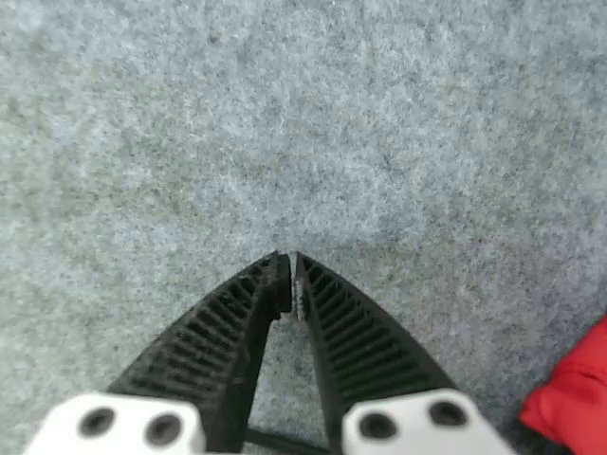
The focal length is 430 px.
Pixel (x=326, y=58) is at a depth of 0.134 m.
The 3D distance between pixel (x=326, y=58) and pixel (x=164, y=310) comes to 0.093 m.
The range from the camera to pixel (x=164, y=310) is 0.132 m.
